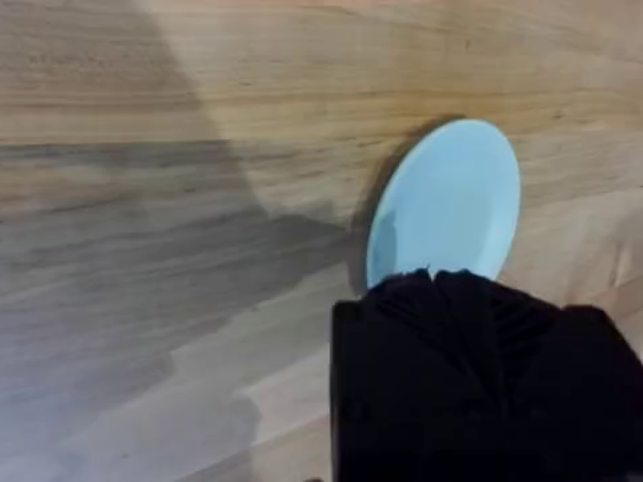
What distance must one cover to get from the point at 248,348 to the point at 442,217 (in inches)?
4.61

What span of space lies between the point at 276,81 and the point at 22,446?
14.8 cm

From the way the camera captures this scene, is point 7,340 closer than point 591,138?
Yes

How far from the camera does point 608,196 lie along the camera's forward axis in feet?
1.213

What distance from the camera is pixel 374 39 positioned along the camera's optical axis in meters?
0.195

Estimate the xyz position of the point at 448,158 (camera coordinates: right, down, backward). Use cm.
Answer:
(6.1, -3.9, -23.4)

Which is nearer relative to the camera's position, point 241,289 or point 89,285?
point 89,285

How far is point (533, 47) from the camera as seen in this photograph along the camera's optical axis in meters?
0.260

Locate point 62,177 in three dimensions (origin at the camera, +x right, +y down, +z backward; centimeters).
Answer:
(-7.5, -1.8, -14.1)

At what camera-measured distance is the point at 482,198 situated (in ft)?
0.860

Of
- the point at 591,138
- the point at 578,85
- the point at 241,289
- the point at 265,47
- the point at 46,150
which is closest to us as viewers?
the point at 46,150

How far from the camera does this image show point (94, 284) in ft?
0.510

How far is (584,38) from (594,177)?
0.103 meters

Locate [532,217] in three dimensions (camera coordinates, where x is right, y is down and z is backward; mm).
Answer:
(134, -15, -311)

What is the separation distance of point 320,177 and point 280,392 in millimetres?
99

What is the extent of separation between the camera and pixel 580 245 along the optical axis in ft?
1.200

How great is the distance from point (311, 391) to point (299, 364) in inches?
0.77

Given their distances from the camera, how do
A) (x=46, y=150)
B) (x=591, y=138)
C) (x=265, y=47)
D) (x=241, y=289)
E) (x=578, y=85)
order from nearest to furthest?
(x=46, y=150) → (x=265, y=47) → (x=241, y=289) → (x=578, y=85) → (x=591, y=138)

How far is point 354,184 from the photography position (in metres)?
0.211

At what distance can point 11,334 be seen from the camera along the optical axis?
0.145 m

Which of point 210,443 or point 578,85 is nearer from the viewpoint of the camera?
point 210,443

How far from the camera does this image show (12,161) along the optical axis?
133 millimetres

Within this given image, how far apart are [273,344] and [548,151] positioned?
20.7cm
